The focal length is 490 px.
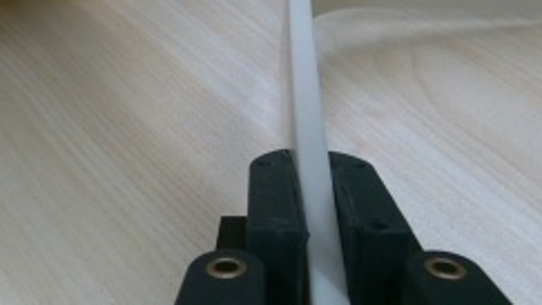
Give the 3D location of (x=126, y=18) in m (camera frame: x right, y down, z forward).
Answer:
(-0.061, -0.056, 0.204)

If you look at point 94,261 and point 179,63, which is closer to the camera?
point 94,261

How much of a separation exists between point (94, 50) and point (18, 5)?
4.9 cm

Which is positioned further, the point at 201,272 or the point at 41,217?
the point at 41,217

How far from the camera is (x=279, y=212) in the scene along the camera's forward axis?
80 millimetres

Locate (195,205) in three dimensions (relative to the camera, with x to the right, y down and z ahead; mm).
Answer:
(-25, 18, 158)

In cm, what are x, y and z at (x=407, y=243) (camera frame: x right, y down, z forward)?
(2.1, 1.4, 7.4)

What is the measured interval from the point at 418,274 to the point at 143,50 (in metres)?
0.157

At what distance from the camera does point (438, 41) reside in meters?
0.190

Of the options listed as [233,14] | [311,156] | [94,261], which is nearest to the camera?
[311,156]

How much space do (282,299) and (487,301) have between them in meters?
0.030

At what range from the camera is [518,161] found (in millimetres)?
161

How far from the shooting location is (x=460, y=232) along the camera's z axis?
150 millimetres

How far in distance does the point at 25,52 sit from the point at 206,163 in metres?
0.095

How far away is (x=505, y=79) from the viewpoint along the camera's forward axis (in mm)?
179

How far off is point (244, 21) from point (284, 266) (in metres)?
0.144

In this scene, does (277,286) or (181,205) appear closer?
(277,286)

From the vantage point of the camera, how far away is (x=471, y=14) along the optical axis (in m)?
0.196

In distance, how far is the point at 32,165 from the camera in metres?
0.169

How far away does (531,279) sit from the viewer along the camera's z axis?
0.142 meters

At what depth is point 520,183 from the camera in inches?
6.19

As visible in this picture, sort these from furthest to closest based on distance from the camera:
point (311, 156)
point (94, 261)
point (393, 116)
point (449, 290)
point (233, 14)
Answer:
point (233, 14) → point (393, 116) → point (94, 261) → point (311, 156) → point (449, 290)
